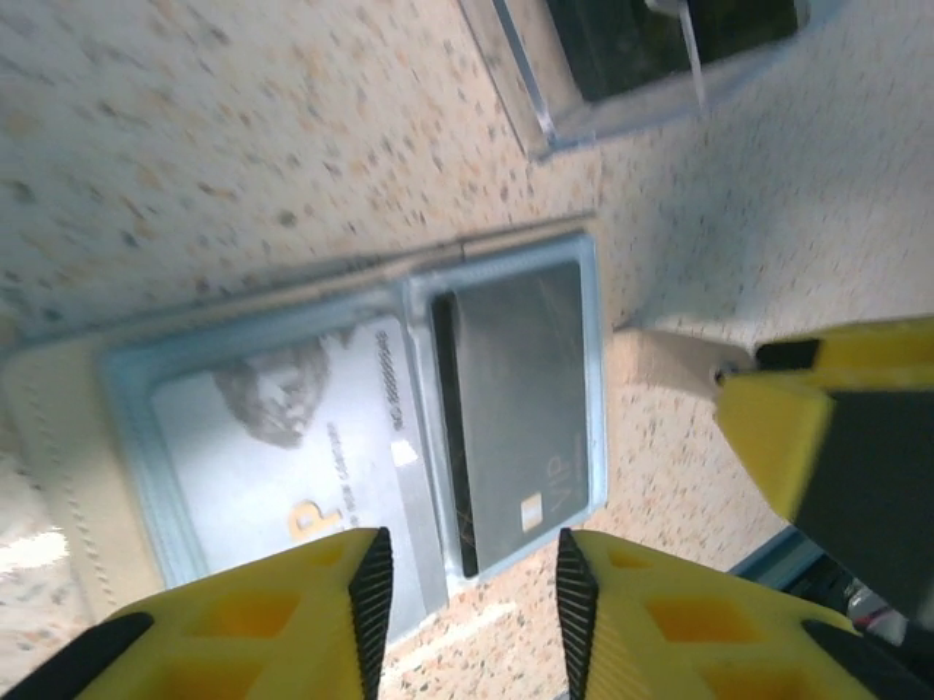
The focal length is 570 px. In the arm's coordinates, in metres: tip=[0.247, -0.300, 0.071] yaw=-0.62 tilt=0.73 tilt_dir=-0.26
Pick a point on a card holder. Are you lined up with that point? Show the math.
Card holder: pixel (59, 467)
Spot straight below the gripper: (339, 460)
Offset right in the picture ≈ -0.052 m
Offset up in the picture ≈ 0.009 m
Picture right, in the arm's axes = (cos(yaw), sin(yaw)) = (cos(-0.62), sin(-0.62)) = (0.814, -0.581)
Picture up, in the arm's axes = (-sin(yaw), cos(yaw)) = (0.581, 0.814)
Move = offset right × picture right + offset up × picture up = -0.052 × (0.814, -0.581) + 0.009 × (0.581, 0.814) = (-0.037, 0.038) m
Target = tip + move = (0.247, -0.300) + (-0.037, 0.038) = (0.210, -0.262) m
Length of the move = √((-0.037)² + 0.038²) = 0.053 m
Lined up (within 0.02 m)? 0.053 ≥ 0.02, so no
